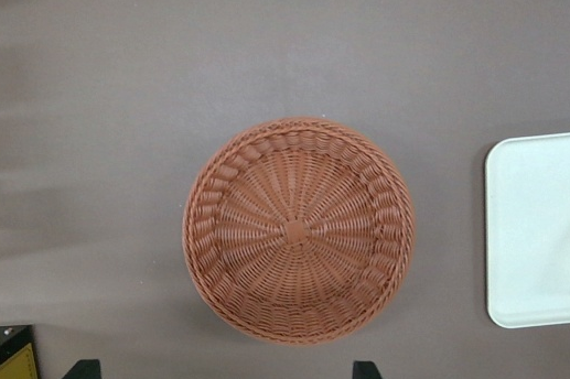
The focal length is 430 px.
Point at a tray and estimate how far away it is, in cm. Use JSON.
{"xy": [544, 180], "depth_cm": 57.4}
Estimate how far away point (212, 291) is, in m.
0.558
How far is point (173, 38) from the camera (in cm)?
55.6
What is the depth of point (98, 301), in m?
0.615
